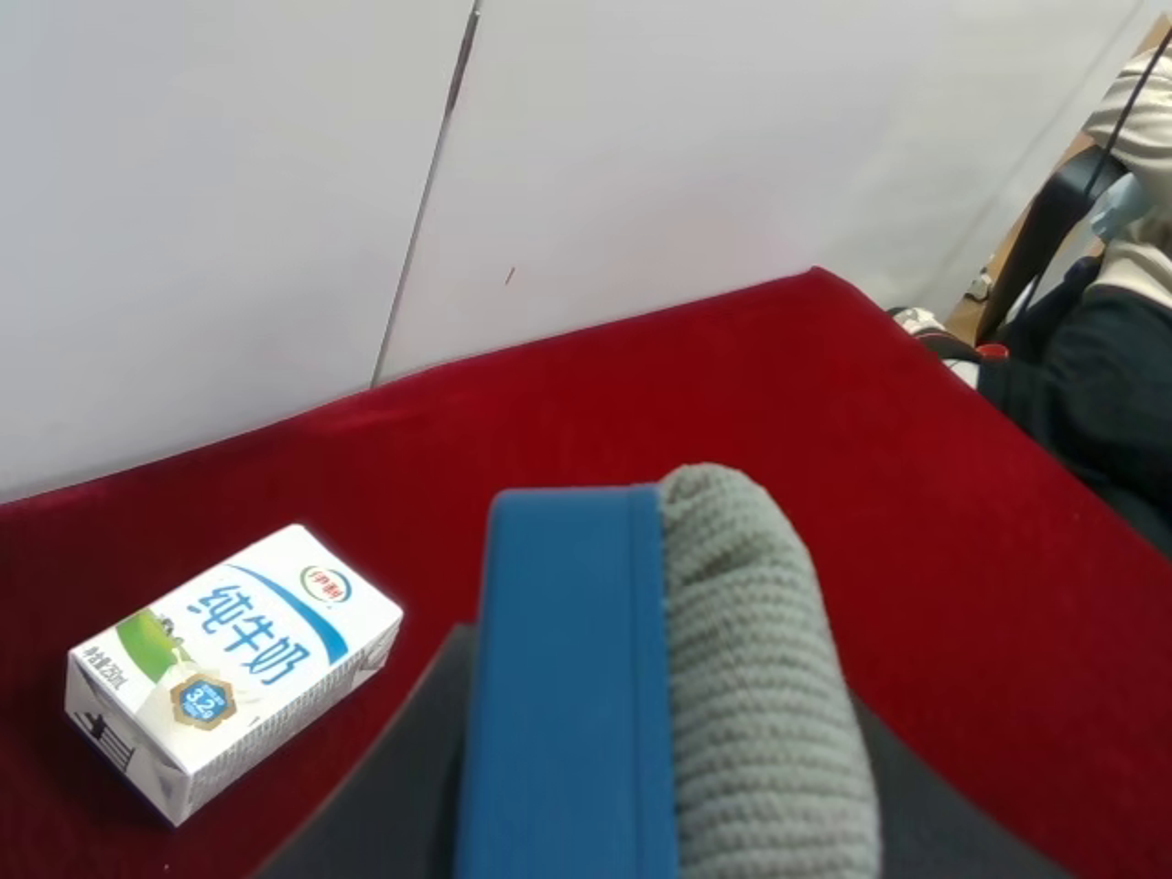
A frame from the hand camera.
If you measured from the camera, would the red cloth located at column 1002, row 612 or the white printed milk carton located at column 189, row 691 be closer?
white printed milk carton
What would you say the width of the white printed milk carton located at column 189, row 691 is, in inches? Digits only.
2.7
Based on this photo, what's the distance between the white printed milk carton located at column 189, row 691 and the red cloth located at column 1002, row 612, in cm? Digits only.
45.8
